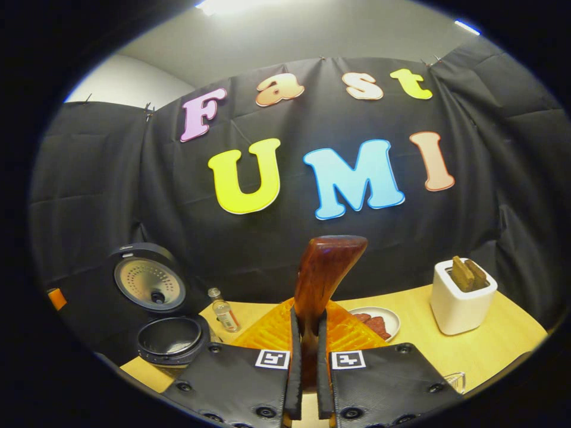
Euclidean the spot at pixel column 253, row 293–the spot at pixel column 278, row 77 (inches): 51
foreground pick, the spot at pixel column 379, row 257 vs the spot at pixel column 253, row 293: spot at pixel column 379, row 257
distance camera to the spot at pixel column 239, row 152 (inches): 32
